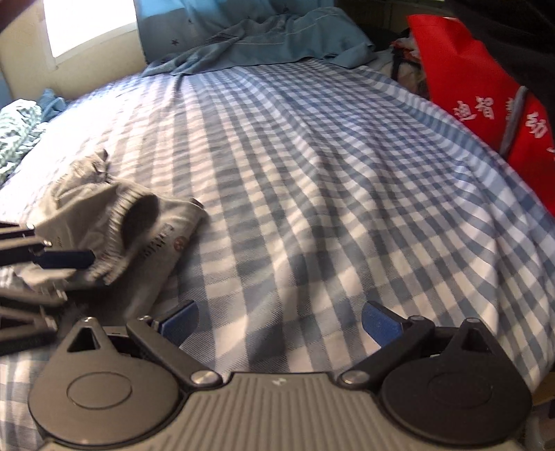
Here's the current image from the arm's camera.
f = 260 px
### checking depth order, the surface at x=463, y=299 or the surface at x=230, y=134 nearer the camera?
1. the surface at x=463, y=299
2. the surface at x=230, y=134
1. the surface at x=463, y=299

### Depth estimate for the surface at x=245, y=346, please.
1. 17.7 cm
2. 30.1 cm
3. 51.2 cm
1. 17.7 cm

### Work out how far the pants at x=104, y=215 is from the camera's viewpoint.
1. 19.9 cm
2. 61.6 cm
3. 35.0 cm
1. 19.9 cm

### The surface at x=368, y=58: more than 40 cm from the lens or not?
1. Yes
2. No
1. Yes

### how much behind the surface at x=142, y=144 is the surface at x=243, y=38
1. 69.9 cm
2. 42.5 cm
2. 42.5 cm

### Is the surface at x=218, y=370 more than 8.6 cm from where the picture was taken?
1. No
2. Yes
2. Yes

